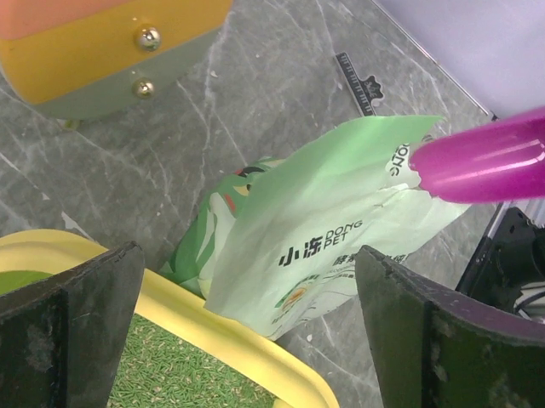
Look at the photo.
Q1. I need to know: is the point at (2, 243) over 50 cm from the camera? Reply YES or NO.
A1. NO

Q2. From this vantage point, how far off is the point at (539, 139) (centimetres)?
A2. about 23.1 cm

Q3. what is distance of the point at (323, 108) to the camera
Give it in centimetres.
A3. about 54.2 cm

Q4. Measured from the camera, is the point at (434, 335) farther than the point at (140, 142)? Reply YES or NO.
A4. NO

